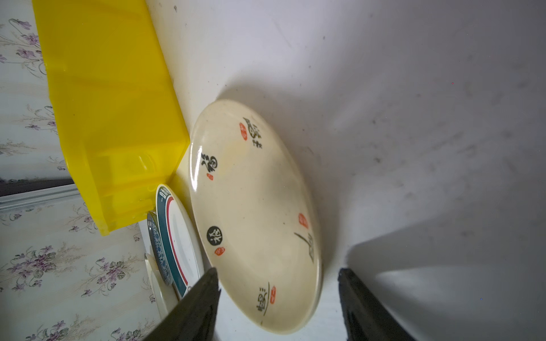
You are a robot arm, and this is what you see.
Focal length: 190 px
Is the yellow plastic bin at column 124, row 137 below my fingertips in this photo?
No.
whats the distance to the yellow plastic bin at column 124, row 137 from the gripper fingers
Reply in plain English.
Right now, the yellow plastic bin at column 124, row 137 is 17.3 cm from the gripper tips.
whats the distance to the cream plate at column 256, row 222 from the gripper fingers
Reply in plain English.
Right now, the cream plate at column 256, row 222 is 4.9 cm from the gripper tips.
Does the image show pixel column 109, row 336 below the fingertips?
Yes.
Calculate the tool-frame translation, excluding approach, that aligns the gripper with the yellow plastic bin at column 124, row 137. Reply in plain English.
In the gripper's frame, pointing the fingers straight at the yellow plastic bin at column 124, row 137 calls for a shift of 13.4 cm left and 3.4 cm up.
